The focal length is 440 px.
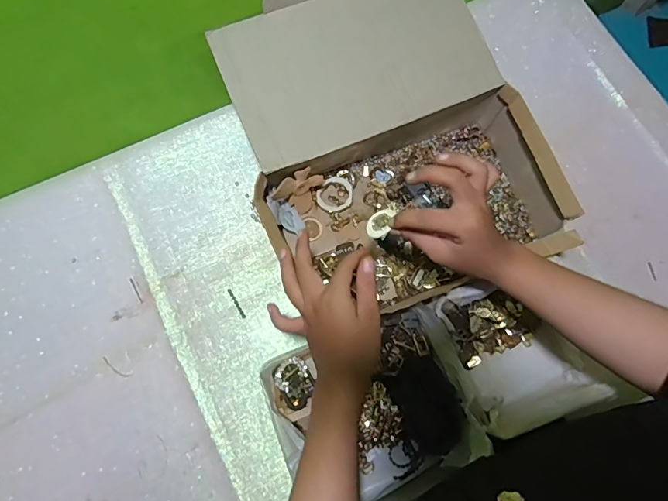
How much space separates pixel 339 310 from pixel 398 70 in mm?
311

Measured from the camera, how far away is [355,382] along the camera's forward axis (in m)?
0.38

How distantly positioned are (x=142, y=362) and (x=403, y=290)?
0.34m

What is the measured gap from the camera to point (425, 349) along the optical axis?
0.50 meters

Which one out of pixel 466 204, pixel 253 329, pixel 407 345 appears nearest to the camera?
pixel 466 204

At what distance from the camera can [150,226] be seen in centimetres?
59.4

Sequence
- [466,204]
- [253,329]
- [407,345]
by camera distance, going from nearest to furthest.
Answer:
1. [466,204]
2. [407,345]
3. [253,329]

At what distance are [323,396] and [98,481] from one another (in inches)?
12.60

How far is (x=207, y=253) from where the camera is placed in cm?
58.6

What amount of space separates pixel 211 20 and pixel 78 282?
0.37m

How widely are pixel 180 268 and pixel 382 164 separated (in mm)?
305

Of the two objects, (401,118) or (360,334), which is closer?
(360,334)

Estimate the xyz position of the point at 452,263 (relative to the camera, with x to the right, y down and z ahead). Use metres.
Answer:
(0.111, 0.011, 0.404)

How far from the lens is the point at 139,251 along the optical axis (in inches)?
23.08

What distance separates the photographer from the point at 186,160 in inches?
24.27

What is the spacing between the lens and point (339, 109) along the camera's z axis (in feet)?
1.68

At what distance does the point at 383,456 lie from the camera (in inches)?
20.39

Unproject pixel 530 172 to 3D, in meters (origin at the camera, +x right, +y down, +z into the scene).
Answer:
(0.250, -0.100, 0.545)

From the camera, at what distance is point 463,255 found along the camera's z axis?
0.39m

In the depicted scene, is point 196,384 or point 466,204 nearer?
point 466,204

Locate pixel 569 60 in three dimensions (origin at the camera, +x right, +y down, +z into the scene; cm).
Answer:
(35.3, -28.7, 63.6)

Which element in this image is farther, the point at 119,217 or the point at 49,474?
the point at 119,217

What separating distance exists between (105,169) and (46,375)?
0.894 feet
